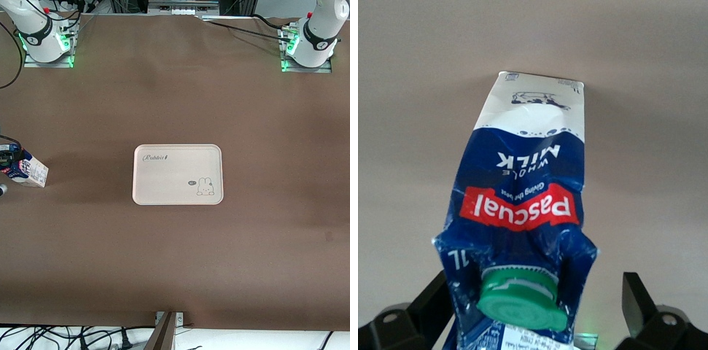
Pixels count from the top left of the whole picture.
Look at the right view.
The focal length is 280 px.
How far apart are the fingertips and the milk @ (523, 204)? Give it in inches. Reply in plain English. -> 2.4 in.
